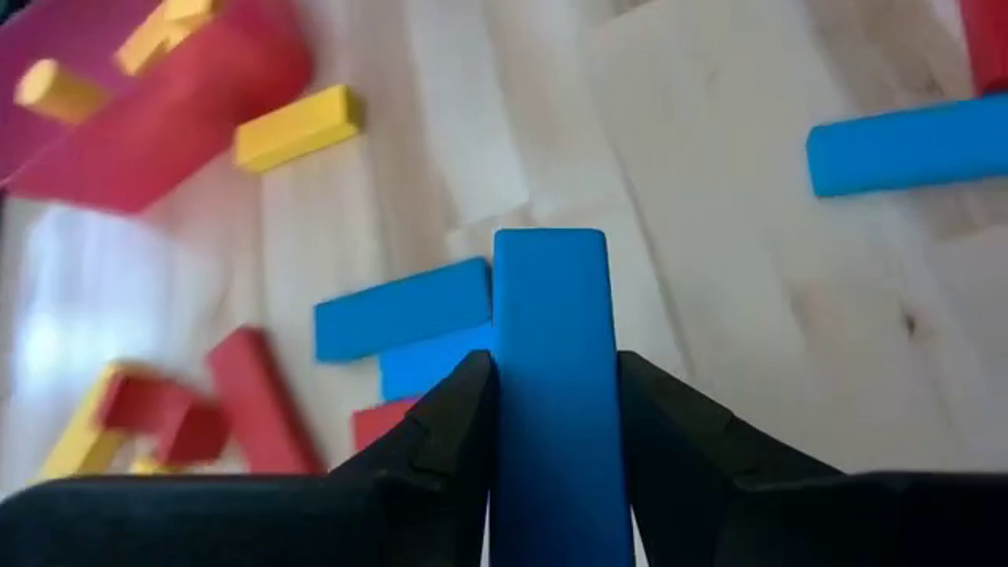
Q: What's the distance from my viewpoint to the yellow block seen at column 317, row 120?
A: Approximately 27.8 centimeters.
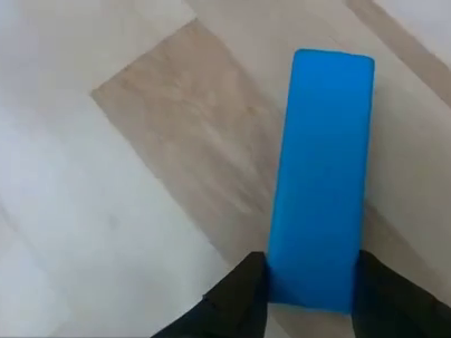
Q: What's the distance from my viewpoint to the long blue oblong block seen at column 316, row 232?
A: Approximately 9.1 centimeters.
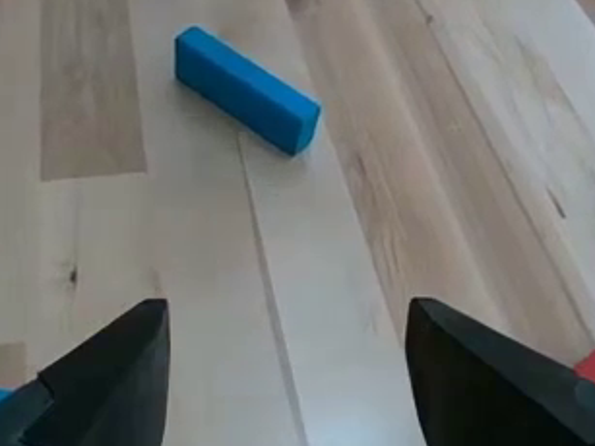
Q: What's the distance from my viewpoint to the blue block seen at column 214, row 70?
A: Approximately 28.8 centimeters.
